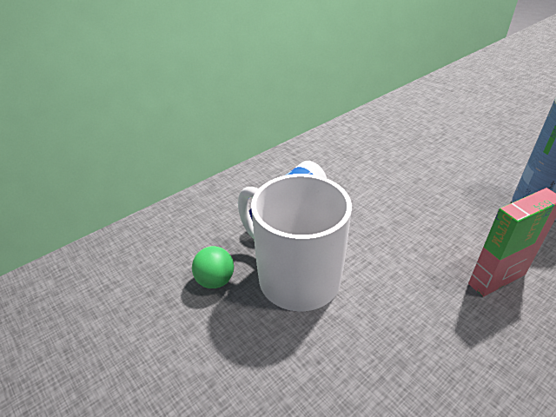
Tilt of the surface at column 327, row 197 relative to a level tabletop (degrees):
90
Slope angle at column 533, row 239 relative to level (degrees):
90
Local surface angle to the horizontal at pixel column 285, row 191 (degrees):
90
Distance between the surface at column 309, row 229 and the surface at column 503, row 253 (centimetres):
17.3
